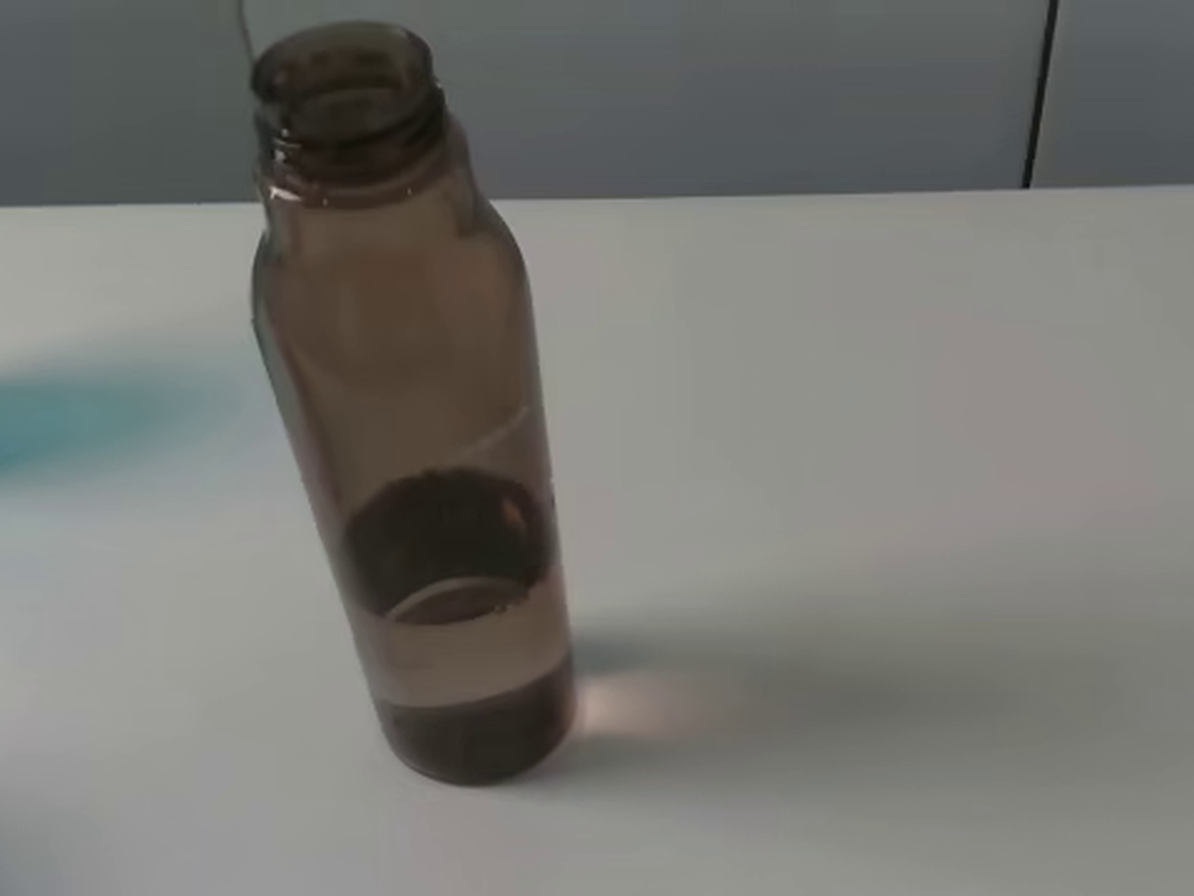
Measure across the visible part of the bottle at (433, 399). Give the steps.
Real span ≈ 6.4 cm
Edges: (285, 421), (541, 384)
Span in the image = √((541 - 285)² + (421 - 384)²) = 259 px
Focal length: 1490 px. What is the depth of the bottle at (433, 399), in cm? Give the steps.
Distance from the camera = focal length × real span / span in the image = 1490 × 6.4 / 259 = 36.8 cm
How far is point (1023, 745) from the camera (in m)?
0.46
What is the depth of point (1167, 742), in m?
0.46
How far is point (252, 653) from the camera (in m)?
0.50
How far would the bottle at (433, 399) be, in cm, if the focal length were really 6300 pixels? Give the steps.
Distance from the camera = focal length × real span / span in the image = 6300 × 6.4 / 259 = 155.7 cm
